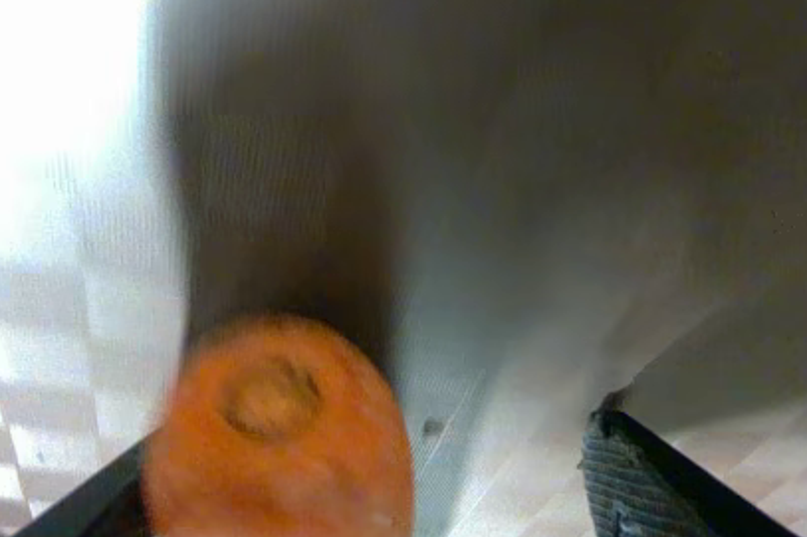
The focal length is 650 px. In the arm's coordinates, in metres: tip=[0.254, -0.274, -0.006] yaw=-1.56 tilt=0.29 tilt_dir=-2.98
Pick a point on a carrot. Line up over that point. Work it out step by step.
Carrot: pixel (278, 462)
Where the gripper would land: (388, 429)
Error right in the picture ≈ -0.013 m
Error up in the picture ≈ 0.023 m (as if seen from straight overhead; perspective puts the point's pixel below the landing spot)
Picture right, in the arm's axes = (cos(yaw), sin(yaw)) = (cos(-1.56), sin(-1.56)) = (0.011, -1.000)
Picture up, in the arm's axes = (-sin(yaw), cos(yaw)) = (1.000, 0.011)
Move = error right * picture right + error up * picture up = -0.013 * (0.011, -1.000) + 0.023 * (1.000, 0.011) = (0.023, 0.013) m
Goal = tip + move = (0.254, -0.274) + (0.023, 0.013) = (0.277, -0.261) m
Distance to move = sqrt(0.023^2 + 0.013^2) = 0.026 m
Already lined up (within 0.02 m)? 0.026 >= 0.02, so no
